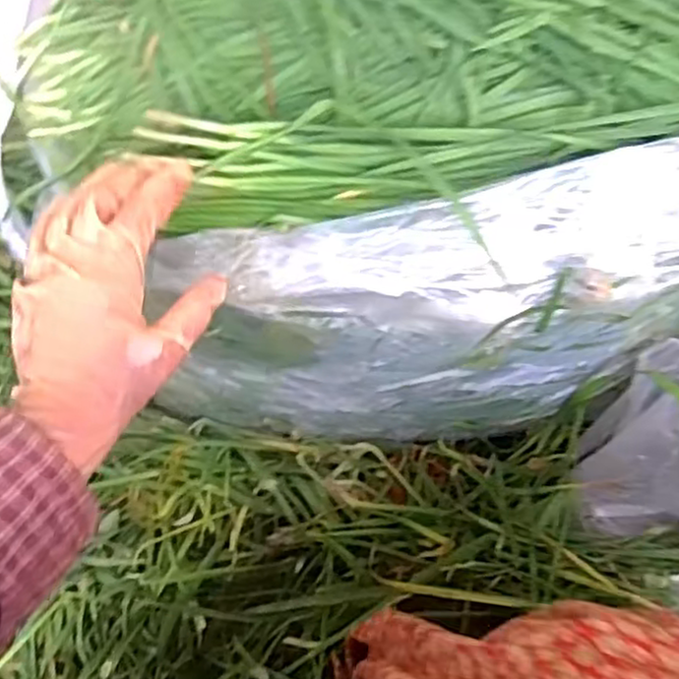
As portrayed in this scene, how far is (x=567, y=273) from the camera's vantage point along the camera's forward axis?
1.456ft

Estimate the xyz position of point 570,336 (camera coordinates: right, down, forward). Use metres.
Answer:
(0.175, 0.000, 0.535)

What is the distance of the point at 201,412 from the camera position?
0.689m

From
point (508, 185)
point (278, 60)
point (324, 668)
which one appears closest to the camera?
point (508, 185)

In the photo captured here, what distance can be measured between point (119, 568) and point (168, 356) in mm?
388

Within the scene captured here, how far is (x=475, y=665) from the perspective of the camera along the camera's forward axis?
36.0 centimetres

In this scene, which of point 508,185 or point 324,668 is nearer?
point 508,185

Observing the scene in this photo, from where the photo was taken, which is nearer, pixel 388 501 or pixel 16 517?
pixel 16 517

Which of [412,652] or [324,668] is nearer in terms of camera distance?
[412,652]

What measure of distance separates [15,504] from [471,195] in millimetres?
296

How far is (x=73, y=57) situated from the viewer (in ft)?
1.566

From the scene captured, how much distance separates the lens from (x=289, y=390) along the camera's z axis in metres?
0.618

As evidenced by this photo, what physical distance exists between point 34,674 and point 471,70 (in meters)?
0.657

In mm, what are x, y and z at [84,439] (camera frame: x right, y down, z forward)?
(-121, 49, 337)

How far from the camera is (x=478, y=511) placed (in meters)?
0.664

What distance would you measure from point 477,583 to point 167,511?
289mm

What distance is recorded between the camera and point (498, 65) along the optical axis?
47.0cm

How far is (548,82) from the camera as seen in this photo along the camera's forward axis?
0.473m

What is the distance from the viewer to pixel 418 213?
1.420 feet

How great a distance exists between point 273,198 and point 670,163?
244mm

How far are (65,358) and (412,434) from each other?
409 millimetres

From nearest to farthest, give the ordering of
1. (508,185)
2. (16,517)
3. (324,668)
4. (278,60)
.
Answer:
(16,517), (508,185), (278,60), (324,668)

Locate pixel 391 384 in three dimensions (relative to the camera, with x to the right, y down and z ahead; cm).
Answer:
(4.4, 4.0, 59.1)
